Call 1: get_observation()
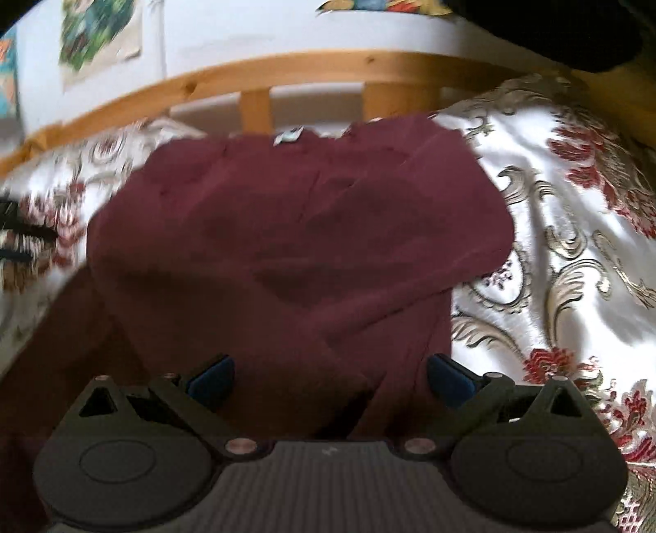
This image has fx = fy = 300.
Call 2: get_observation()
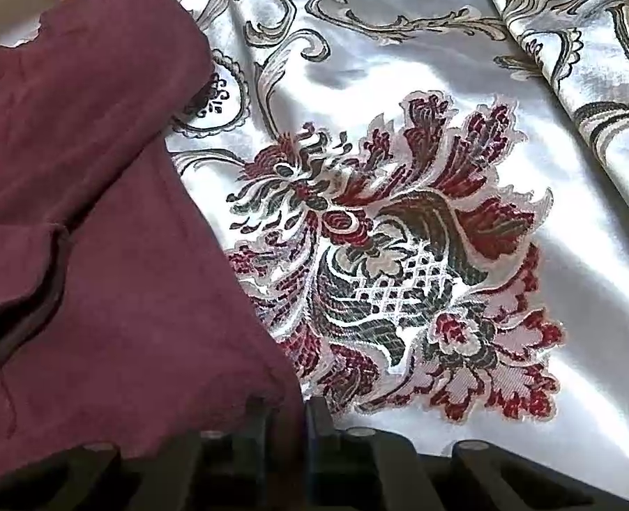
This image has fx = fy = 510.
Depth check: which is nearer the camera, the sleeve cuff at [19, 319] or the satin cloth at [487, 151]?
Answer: satin cloth
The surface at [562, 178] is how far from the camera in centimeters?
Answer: 16.4
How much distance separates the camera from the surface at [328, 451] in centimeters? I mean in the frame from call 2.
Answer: 9.7
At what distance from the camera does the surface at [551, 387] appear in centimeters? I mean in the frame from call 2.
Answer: 15.1
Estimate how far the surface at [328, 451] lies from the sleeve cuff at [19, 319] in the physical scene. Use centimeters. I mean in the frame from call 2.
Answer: 20.4
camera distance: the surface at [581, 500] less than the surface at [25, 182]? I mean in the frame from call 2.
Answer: Yep.
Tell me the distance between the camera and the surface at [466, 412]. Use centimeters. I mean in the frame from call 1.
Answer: 6.8
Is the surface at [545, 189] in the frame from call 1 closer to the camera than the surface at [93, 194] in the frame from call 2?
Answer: Yep.
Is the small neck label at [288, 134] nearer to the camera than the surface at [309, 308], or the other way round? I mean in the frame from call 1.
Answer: surface at [309, 308]
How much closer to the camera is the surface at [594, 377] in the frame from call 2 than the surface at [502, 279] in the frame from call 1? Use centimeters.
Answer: 5.5
